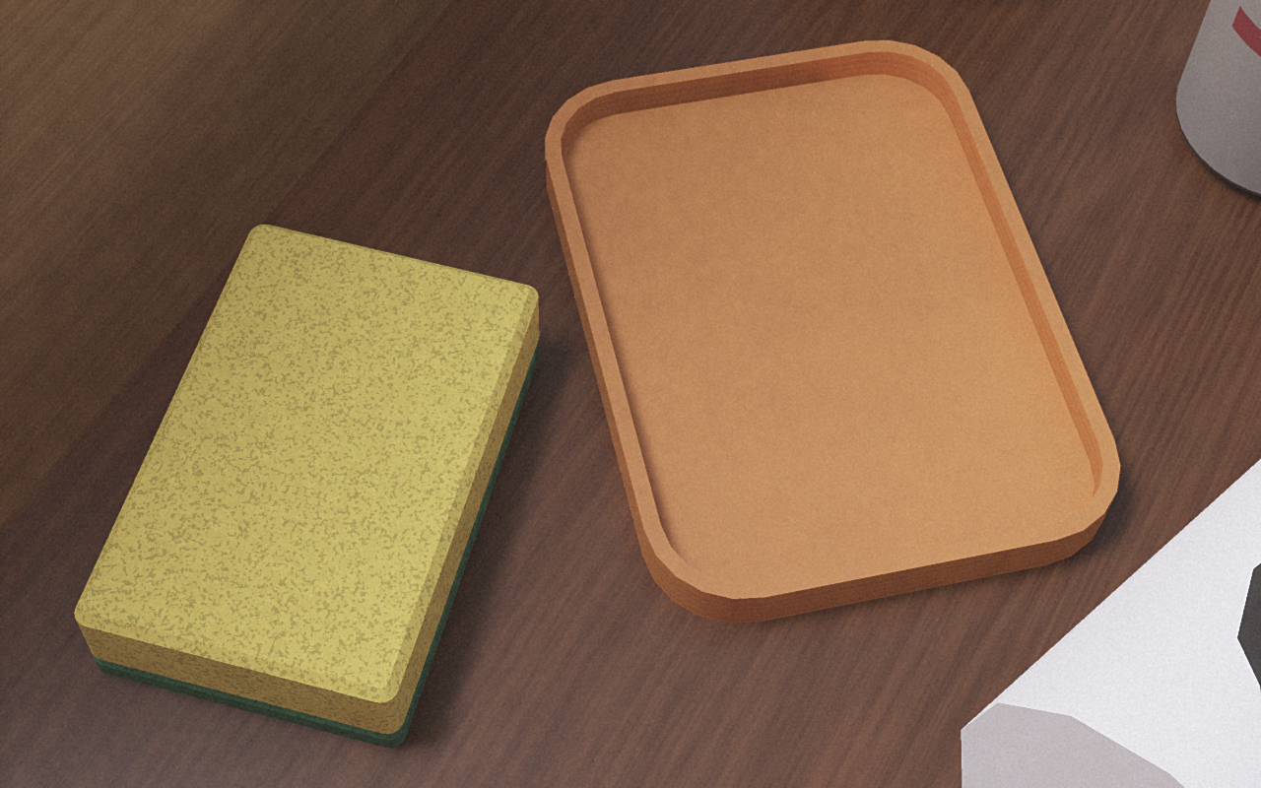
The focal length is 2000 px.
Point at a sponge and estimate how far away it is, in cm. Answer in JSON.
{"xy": [316, 486], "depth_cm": 40.2}
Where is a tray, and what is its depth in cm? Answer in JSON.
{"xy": [822, 332], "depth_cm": 45.2}
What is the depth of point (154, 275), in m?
0.584
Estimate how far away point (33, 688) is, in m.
0.404
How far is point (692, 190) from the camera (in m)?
0.473
